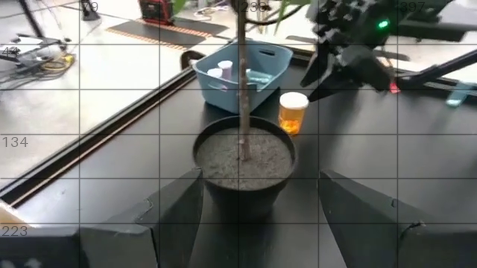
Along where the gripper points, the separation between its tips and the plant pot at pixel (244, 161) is 0.159m.
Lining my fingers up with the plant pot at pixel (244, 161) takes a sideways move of 0.006m left.
